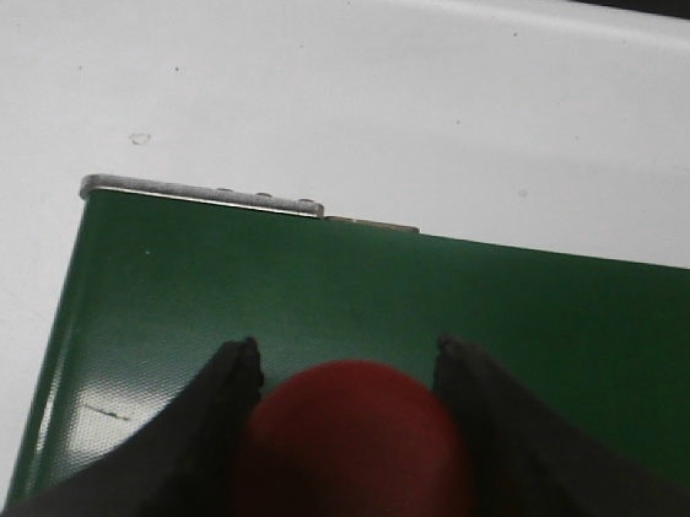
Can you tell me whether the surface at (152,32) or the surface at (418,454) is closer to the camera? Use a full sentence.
Between the surface at (152,32) and the surface at (418,454), the one that comes first in depth is the surface at (418,454).

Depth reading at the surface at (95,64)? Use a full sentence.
The distance from the camera to the surface at (95,64) is 0.289 m.

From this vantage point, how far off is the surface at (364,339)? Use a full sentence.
The surface at (364,339) has a depth from the camera of 0.194 m.

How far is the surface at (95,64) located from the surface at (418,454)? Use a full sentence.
Between the surface at (95,64) and the surface at (418,454), the distance is 0.267 m.

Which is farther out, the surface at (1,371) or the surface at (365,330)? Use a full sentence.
In terms of distance to the camera, between the surface at (1,371) and the surface at (365,330) the larger belongs to the surface at (1,371).

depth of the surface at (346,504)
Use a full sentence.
The surface at (346,504) is at a depth of 0.087 m.

